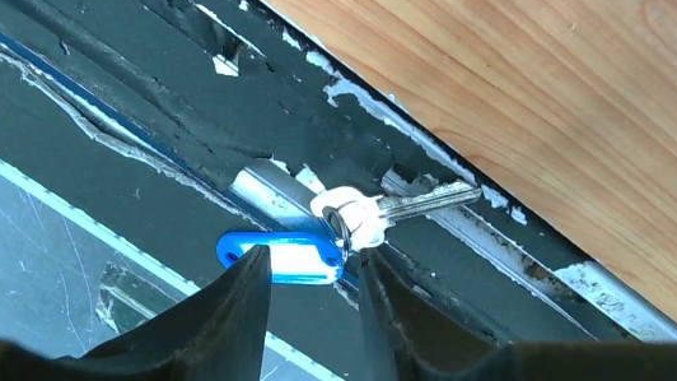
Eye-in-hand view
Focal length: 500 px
Straight-line range from the fingertips to the blue tag: 2.1 cm.
